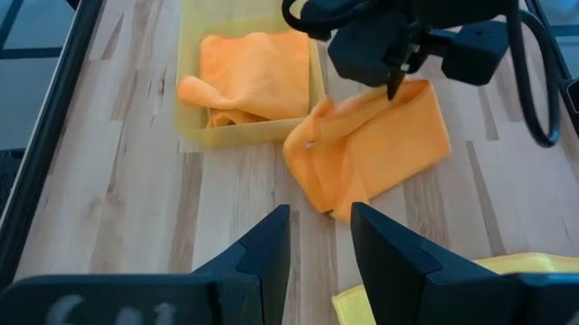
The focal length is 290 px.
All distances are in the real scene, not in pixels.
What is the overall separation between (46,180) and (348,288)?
17.02 inches

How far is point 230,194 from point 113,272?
16.9 cm

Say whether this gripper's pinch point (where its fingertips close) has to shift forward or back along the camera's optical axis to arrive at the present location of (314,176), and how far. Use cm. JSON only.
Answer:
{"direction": "forward", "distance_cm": 23.6}

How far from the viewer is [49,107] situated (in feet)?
1.419

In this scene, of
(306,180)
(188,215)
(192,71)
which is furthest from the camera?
(192,71)

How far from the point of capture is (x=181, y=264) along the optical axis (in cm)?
35.4

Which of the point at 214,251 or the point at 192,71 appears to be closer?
the point at 214,251

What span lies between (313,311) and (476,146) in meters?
0.293

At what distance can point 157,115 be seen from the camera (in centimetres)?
43.4

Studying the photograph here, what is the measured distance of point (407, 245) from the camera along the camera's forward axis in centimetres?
7.1

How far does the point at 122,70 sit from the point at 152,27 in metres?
0.096

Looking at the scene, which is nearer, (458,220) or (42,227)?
(458,220)

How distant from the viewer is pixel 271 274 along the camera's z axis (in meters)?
0.067

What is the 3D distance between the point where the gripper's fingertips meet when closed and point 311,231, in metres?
0.256

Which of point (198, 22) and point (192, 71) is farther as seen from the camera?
point (198, 22)

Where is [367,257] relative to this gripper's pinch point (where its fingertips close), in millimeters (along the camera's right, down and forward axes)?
(13, 9, -21)

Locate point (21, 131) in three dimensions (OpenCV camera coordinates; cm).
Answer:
(-136.2, -17.2, 145.8)

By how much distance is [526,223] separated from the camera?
1.125 ft

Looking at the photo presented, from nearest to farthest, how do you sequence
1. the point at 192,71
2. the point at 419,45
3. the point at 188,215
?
the point at 419,45 → the point at 188,215 → the point at 192,71

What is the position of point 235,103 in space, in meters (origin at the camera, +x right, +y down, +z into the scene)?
(-0.067, -0.074, 0.348)

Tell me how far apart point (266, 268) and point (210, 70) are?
422 millimetres

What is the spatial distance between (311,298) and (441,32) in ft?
0.975

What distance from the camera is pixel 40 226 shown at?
0.383m

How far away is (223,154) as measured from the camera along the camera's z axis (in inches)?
15.85

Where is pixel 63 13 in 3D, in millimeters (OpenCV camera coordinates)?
(-1379, -916, 1750)

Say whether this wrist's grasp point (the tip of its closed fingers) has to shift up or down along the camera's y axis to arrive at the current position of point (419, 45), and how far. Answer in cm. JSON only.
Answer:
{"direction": "up", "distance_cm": 12.5}

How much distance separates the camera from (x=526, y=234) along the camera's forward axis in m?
0.338
